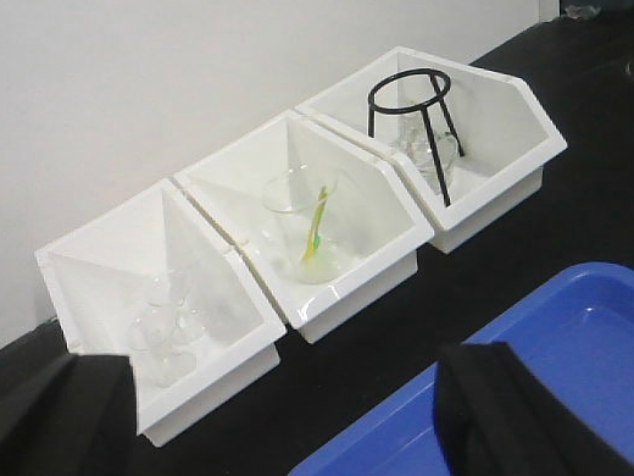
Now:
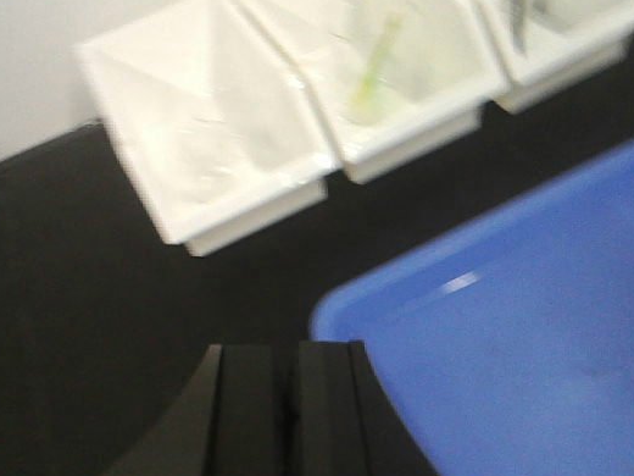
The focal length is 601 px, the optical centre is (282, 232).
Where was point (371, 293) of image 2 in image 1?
[335, 461]
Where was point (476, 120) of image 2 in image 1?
[415, 263]
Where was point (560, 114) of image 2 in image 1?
[493, 249]
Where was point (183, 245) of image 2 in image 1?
[144, 435]
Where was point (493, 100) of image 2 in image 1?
[427, 243]
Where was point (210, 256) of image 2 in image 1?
[172, 442]
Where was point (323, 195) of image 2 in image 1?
[278, 360]
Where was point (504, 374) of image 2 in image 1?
out of view
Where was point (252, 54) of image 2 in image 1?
[197, 237]
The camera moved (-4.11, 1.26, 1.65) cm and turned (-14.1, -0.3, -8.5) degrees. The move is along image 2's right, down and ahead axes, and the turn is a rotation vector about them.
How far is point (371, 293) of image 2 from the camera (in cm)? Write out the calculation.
Match in image 1: (335, 461)
Lens distortion: small
Without the rotation = (335, 461) rotated by (14.1, 0.3, 8.5) degrees = (313, 309)
Shift in x = 313 − 371 = -58 px
Pixels from centre = 313 − 282 = 31 px
Depth = (focal length × move right − pixels from centre × move ahead) ÷ shift = (601 × (-4.11) − 31 × 1.65) ÷ (-58) = (-2470.11 − 51.15) ÷ (-58) = -2521.26 ÷ (-58) = 43.5 cm
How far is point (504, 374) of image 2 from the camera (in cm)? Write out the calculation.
Match in image 1: out of view, so can't triangulate
Estimated depth ≈ 40.6 cm
